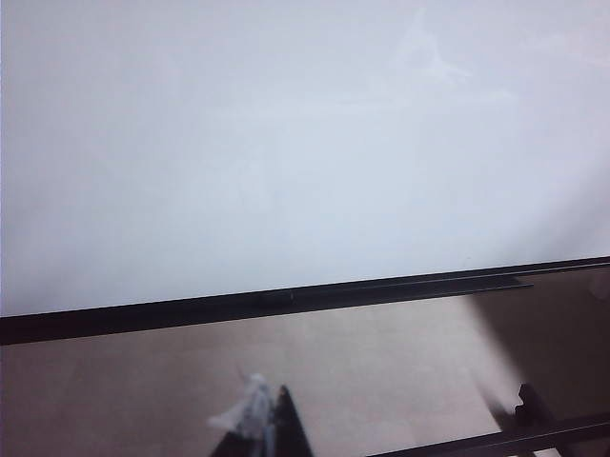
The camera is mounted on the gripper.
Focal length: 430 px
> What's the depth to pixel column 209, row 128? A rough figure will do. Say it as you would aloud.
Thirty-seven centimetres
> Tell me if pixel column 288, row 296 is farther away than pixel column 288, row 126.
Yes
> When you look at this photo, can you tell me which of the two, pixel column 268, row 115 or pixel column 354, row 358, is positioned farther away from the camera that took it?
Pixel column 354, row 358
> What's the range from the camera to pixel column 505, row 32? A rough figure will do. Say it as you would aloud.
Thirty-seven centimetres
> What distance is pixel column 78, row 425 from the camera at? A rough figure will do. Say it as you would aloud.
Forty-two centimetres
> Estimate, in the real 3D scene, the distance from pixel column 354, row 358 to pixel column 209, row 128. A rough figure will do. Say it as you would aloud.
Thirty-one centimetres
